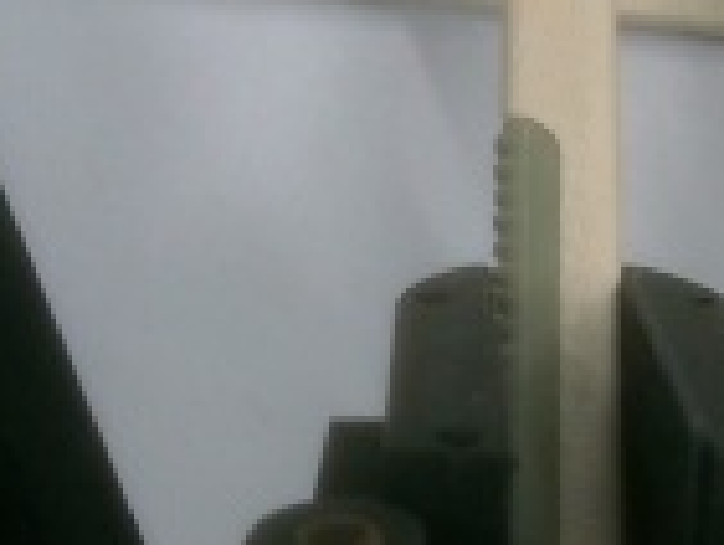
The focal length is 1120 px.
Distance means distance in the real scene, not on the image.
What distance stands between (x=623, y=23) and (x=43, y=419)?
147 millimetres

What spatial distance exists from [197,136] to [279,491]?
54mm

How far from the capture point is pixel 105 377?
17.1cm

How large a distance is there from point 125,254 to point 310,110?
35 mm

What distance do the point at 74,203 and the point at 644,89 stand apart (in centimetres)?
8.7

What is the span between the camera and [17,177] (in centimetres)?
17.4

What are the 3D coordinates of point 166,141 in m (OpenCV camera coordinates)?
(-0.029, -0.020, 0.171)

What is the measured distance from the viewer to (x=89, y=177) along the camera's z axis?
0.173 metres

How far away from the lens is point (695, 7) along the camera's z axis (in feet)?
0.524

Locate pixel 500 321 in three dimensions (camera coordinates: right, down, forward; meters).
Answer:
(0.011, 0.004, 0.091)

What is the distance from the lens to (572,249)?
9.1 cm

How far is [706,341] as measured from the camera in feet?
0.275

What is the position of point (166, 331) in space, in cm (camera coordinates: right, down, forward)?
(-2.9, 0.9, 17.1)

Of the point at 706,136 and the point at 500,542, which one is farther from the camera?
the point at 706,136

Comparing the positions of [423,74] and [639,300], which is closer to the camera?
[639,300]

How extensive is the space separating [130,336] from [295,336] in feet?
0.082

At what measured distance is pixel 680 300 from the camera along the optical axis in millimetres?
89

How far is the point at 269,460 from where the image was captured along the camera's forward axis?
0.551 feet

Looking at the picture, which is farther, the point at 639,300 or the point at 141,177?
the point at 141,177

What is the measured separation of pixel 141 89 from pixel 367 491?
0.358 ft

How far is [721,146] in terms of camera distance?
160mm
